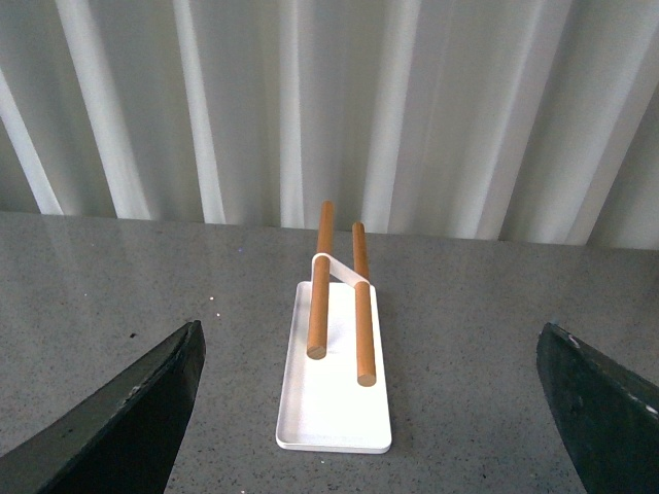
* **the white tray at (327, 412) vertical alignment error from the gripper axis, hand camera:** Down: 26.1 centimetres.
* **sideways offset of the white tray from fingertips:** Left: 1.0 centimetres.
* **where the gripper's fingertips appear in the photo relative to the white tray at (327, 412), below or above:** Above.
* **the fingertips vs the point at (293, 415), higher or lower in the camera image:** Higher.
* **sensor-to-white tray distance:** 39.5 centimetres.
